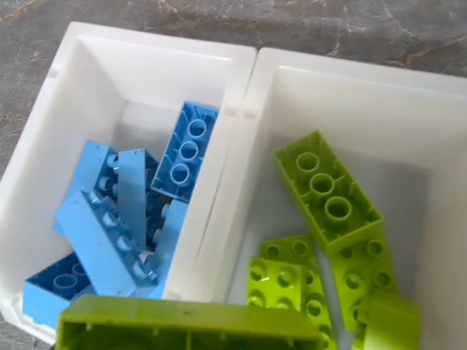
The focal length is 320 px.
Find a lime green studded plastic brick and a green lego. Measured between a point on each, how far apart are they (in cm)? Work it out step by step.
Lime green studded plastic brick: at (343, 217), depth ≈ 17.0 cm
Green lego: at (384, 349), depth ≈ 15.5 cm
Offset in the image plane ≈ 5.9 cm
Depth offset = 17.0 - 15.5 = 1.5 cm
Distance = √(offset in the image plane² + depth offset²) = √(5.9² + 1.5²) = 6.1 cm
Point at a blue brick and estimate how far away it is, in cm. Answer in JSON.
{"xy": [177, 172], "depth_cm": 21.5}
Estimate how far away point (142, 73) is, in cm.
20.9
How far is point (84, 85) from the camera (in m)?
0.210
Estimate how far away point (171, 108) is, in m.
0.249
